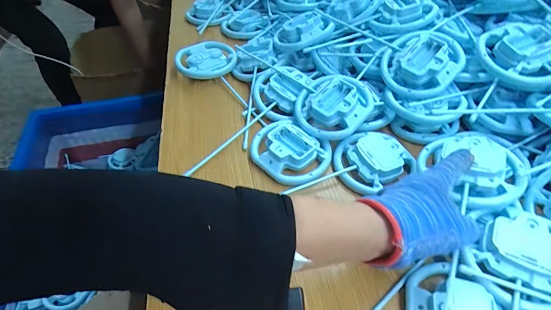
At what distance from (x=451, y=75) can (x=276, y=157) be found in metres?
0.27

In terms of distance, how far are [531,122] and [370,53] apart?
0.25m

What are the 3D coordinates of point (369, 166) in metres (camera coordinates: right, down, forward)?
(0.118, 0.014, 0.404)

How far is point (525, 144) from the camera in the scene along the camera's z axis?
1.440ft

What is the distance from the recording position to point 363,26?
565mm

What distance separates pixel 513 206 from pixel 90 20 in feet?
5.08

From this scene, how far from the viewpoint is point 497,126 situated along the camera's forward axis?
17.28 inches

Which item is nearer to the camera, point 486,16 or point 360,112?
point 360,112

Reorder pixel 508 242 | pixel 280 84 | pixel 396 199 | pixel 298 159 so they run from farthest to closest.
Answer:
pixel 280 84 → pixel 298 159 → pixel 508 242 → pixel 396 199

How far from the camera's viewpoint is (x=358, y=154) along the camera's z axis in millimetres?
422

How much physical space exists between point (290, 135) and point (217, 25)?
0.46 metres

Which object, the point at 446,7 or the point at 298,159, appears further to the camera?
the point at 446,7

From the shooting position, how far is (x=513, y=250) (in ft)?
0.96

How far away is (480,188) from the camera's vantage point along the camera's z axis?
344 millimetres

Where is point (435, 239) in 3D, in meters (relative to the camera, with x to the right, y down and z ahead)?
(0.123, 0.065, 0.249)

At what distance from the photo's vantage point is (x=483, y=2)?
515 millimetres

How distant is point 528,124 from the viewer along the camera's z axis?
432 mm

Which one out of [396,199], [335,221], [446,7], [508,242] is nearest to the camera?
[335,221]

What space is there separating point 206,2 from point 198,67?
0.33 metres

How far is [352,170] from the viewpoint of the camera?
1.353 ft

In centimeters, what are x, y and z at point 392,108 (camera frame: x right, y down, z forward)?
(17.3, -6.8, 47.8)

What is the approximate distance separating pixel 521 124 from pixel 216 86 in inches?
18.45

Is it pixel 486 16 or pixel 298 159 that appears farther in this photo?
pixel 486 16
